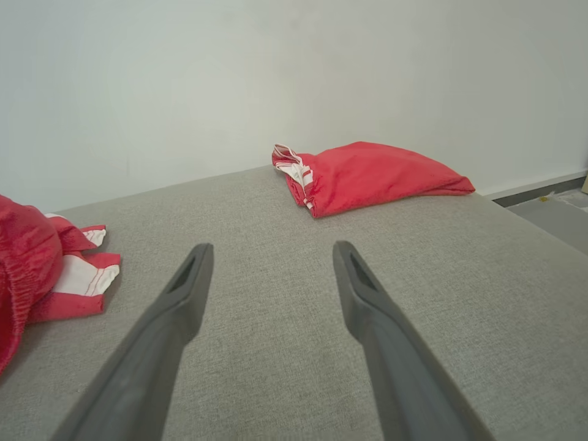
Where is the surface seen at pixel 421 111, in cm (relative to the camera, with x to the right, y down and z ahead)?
(30.8, -26.2, 75.0)

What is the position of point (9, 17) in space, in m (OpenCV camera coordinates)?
(-0.475, -0.341, 0.482)

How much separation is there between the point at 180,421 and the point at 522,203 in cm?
115.3

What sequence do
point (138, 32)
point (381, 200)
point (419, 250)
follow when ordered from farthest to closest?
point (138, 32)
point (381, 200)
point (419, 250)

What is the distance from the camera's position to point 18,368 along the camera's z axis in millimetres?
199

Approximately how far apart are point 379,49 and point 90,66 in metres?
0.57

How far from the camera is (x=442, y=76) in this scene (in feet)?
2.38

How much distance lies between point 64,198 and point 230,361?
2.068 ft

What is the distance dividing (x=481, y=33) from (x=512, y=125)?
0.895 ft

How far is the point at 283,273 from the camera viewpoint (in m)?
0.27

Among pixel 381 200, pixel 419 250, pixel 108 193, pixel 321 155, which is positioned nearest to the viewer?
pixel 419 250

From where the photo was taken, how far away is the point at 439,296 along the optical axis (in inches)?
9.24

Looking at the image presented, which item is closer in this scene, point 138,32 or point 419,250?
point 419,250

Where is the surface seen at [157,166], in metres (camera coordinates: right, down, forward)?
(-0.292, -0.116, 0.645)

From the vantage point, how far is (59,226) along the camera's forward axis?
0.26m

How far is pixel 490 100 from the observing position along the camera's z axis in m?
0.79

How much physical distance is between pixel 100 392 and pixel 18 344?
0.732ft

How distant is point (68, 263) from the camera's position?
0.25 meters

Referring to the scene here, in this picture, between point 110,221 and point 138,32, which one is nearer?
point 110,221

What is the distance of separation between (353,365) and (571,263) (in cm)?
22.7

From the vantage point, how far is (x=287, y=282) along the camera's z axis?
0.838 ft

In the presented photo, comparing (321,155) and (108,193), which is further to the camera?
(108,193)

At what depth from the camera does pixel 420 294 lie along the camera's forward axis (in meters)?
0.24
